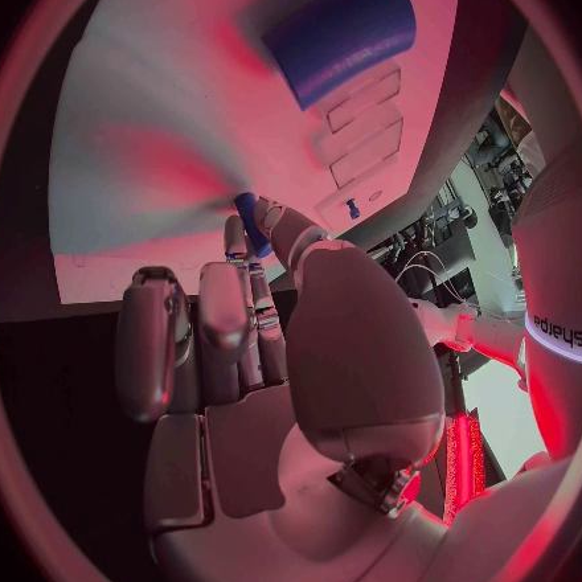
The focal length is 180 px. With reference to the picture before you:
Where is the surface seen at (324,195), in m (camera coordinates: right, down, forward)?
(0.038, -0.087, 0.188)

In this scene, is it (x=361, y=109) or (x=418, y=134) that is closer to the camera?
(x=361, y=109)

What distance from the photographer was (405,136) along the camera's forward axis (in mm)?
134

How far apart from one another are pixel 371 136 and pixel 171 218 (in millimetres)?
160

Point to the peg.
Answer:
(251, 221)

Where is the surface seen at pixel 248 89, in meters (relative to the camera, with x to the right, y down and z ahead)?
(-0.022, -0.080, 0.065)

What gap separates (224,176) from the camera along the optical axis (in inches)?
4.28

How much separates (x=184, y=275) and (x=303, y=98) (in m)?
0.21

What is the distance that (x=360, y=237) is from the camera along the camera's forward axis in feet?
1.45

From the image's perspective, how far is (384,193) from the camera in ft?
0.78

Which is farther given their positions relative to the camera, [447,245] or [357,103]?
[447,245]

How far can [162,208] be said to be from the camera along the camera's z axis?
0.10 metres

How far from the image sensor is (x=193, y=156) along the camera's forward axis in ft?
0.28

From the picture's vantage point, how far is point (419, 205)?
0.43 meters

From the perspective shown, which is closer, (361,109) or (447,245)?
(361,109)

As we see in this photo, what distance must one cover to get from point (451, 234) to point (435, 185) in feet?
4.26

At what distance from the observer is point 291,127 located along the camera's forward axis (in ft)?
0.32

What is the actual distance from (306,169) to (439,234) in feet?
5.50
